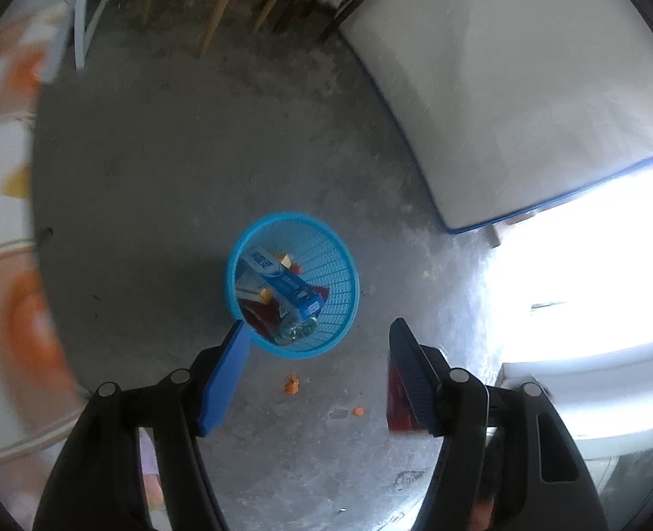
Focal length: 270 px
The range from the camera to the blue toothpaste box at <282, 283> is 42.2 cm.
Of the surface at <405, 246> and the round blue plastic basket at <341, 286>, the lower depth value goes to the round blue plastic basket at <341, 286>.
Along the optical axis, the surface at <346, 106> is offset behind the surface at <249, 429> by 41.2 cm.
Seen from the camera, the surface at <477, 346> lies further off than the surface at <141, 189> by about 67.3 cm.
